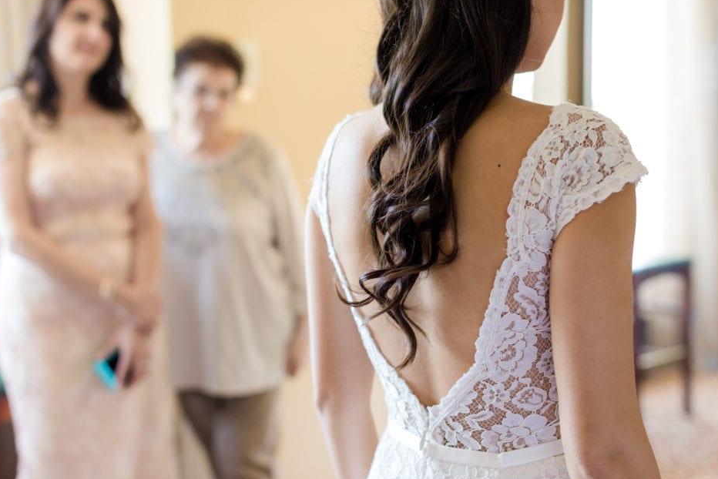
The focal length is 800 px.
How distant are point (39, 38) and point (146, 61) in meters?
0.59

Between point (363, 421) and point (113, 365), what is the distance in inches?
44.7

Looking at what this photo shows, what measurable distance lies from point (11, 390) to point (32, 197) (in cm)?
48

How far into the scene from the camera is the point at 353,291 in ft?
3.08

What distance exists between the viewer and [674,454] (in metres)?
1.69

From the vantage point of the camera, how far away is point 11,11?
2461 millimetres

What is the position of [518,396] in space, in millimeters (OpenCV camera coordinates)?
(167, 165, 834)

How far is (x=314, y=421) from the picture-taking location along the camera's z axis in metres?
2.66

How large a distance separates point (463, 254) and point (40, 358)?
1486 millimetres

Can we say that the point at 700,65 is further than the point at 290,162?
No

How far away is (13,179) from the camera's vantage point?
6.29ft

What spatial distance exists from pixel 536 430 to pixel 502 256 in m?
0.21

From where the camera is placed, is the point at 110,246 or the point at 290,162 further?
the point at 290,162

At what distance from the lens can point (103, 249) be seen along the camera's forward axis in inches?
80.3

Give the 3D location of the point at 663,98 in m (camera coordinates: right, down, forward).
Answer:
(0.63, -0.29, 1.64)

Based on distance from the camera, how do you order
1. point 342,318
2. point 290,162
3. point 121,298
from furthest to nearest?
point 290,162
point 121,298
point 342,318

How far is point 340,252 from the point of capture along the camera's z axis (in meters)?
0.94

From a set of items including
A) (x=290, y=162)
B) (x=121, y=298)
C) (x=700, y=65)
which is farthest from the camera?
(x=290, y=162)

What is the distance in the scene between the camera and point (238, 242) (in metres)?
2.24

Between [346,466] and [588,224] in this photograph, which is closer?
[588,224]

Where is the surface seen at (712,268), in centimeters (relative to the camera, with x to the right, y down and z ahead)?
(70, 6, 156)

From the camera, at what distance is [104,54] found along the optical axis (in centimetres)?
208

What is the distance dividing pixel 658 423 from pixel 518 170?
1238mm
